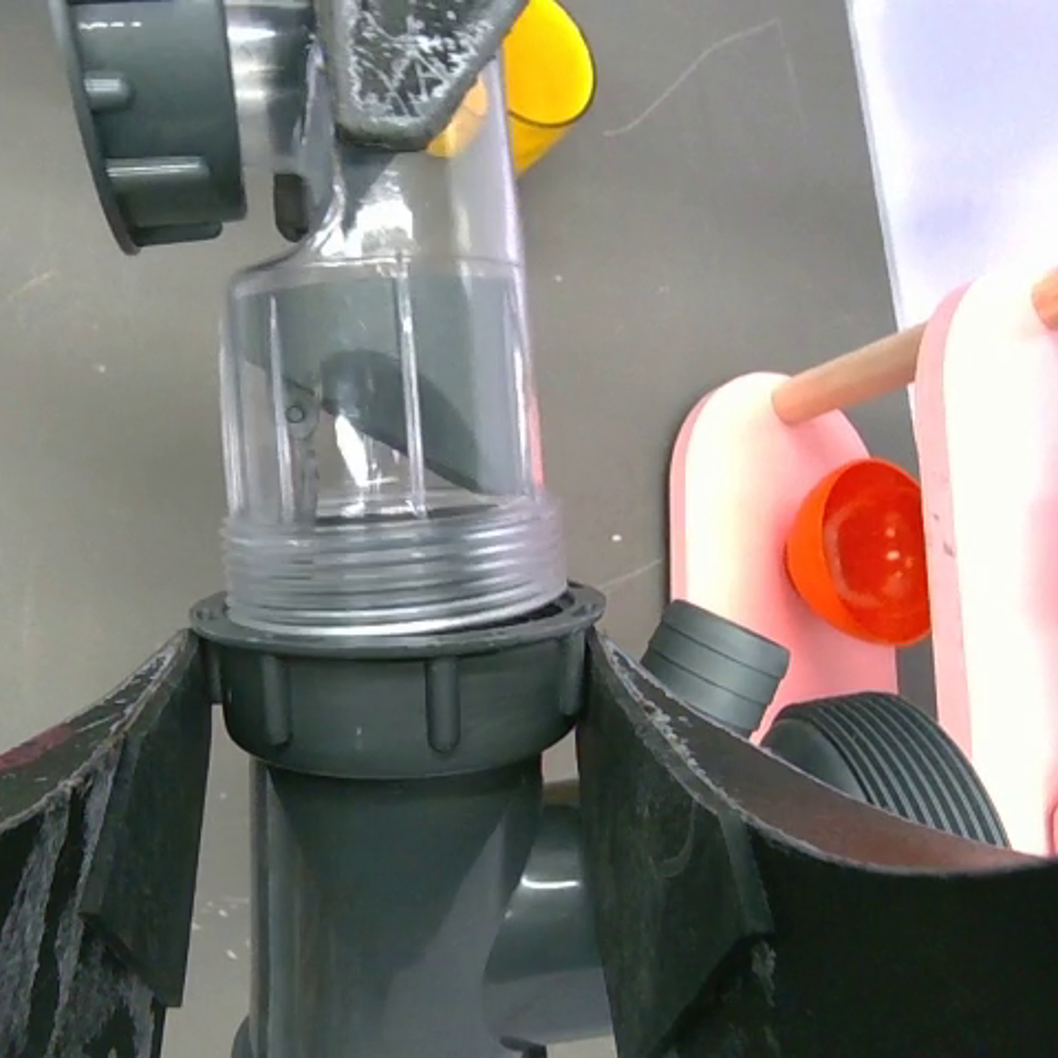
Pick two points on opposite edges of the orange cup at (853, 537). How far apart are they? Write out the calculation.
Physical size ~ 10.4 cm
Endpoints: (848, 464), (861, 640)
Size in pixels = sqrt((861 - 848)**2 + (640 - 464)**2) = 176 px
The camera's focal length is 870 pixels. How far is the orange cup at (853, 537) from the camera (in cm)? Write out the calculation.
Distance from the camera = focal length * physical size / size in pixels = 870 * 10.4 / 176 = 51.4 cm
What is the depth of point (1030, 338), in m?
0.418
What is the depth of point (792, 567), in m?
0.522
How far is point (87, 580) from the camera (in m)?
0.400
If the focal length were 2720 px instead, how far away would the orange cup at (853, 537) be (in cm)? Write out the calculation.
Distance from the camera = focal length * physical size / size in pixels = 2720 * 10.4 / 176 = 160.7 cm
